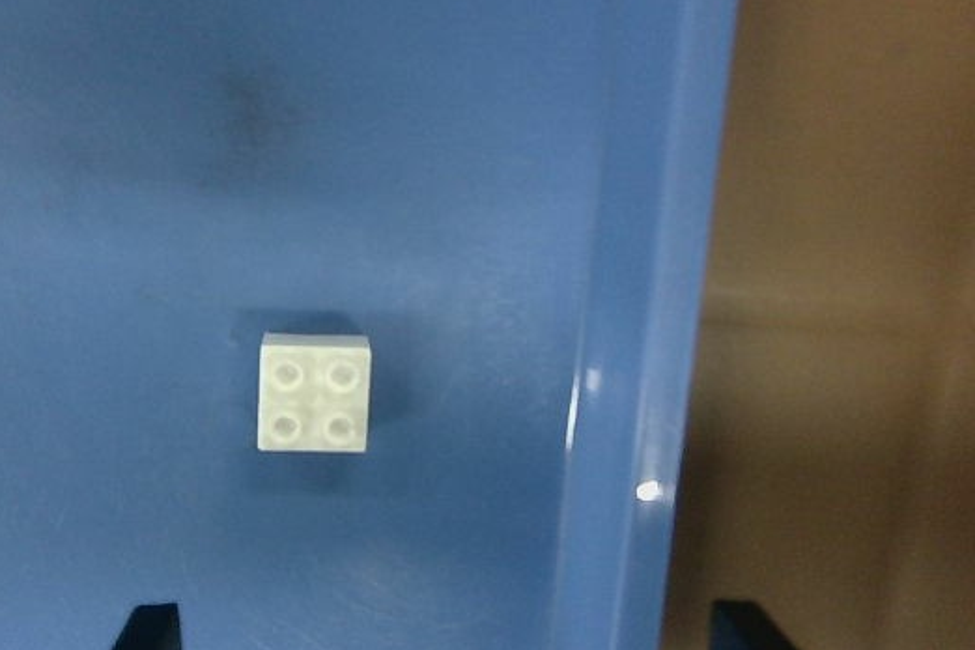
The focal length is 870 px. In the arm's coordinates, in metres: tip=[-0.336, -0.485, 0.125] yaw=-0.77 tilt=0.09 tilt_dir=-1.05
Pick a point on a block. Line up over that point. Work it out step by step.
Block: at (312, 396)
Spot straight below the gripper: (393, 432)
Error right in the picture ≈ -0.024 m
Error up in the picture ≈ 0.018 m
Picture right, in the arm's axes = (cos(yaw), sin(yaw)) = (cos(-0.77), sin(-0.77)) = (0.718, -0.696)
Picture up, in the arm's axes = (-sin(yaw), cos(yaw)) = (0.696, 0.718)
Move = error right × picture right + error up × picture up = -0.024 × (0.718, -0.696) + 0.018 × (0.696, 0.718) = (-0.005, 0.030) m
Goal = tip + move = (-0.336, -0.485) + (-0.005, 0.030) = (-0.341, -0.455) m
Distance to move = √((-0.005)² + 0.030²) = 0.030 m
Lined up before the move (within 0.02 m)? 0.030 ≥ 0.02, so no
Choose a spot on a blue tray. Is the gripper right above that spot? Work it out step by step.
Blue tray: at (129, 113)
Spot straight below the gripper: (393, 432)
Error right in the picture ≈ -0.076 m
Error up in the picture ≈ 0.101 m
Picture right, in the arm's axes = (cos(yaw), sin(yaw)) = (cos(-0.77), sin(-0.77)) = (0.718, -0.696)
Picture up, in the arm's axes = (-sin(yaw), cos(yaw)) = (0.696, 0.718)
Move = error right × picture right + error up × picture up = -0.076 × (0.718, -0.696) + 0.101 × (0.696, 0.718) = (0.016, 0.125) m
Goal = tip + move = (-0.336, -0.485) + (0.016, 0.125) = (-0.320, -0.360) m
Distance to move = √(0.016² + 0.125²) = 0.126 m
Lined up (within 0.02 m)? 0.126 ≥ 0.02, so no
